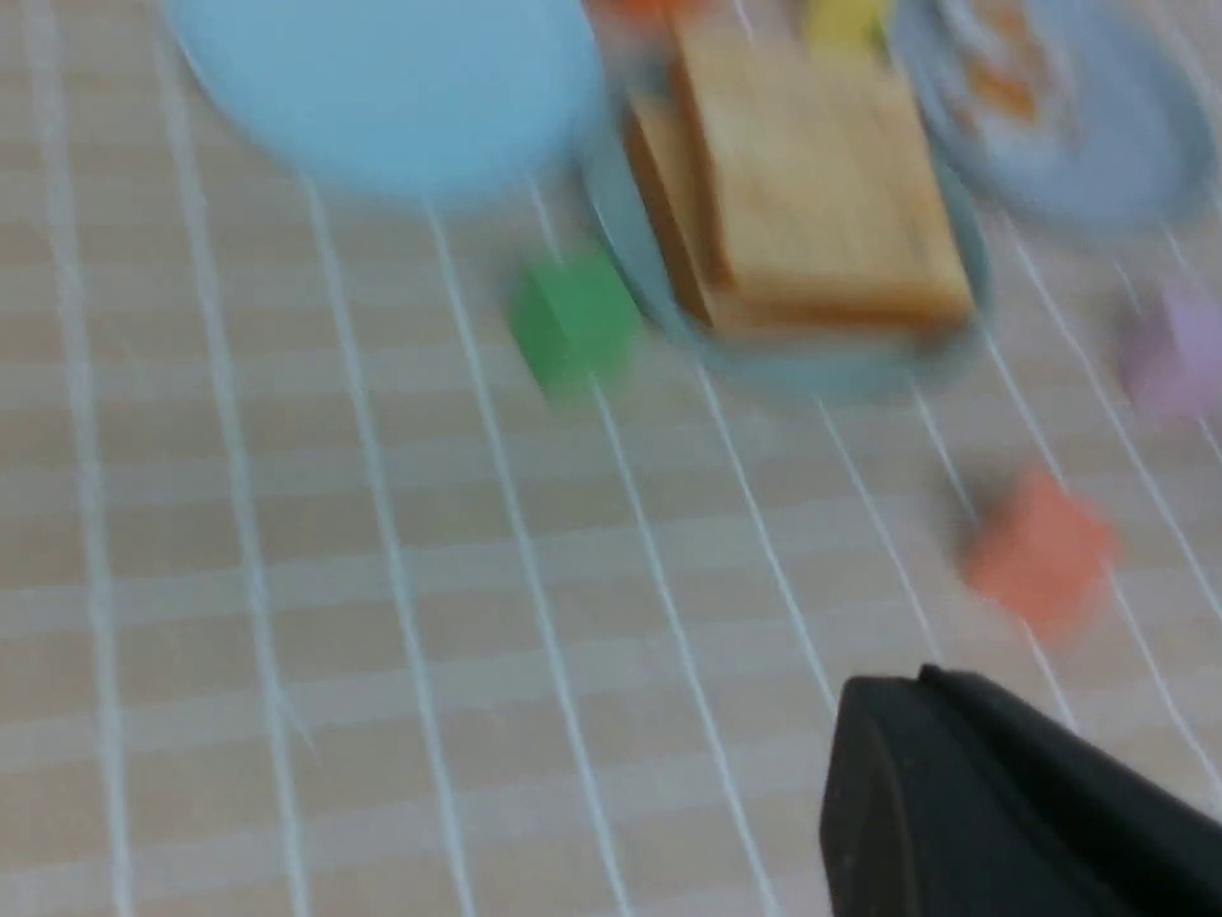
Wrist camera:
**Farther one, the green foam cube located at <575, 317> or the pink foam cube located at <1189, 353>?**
The pink foam cube, by depth.

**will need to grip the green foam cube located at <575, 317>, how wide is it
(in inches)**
1.9 inches wide.

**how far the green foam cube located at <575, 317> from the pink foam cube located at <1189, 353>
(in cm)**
I'd say 27.7 centimeters.

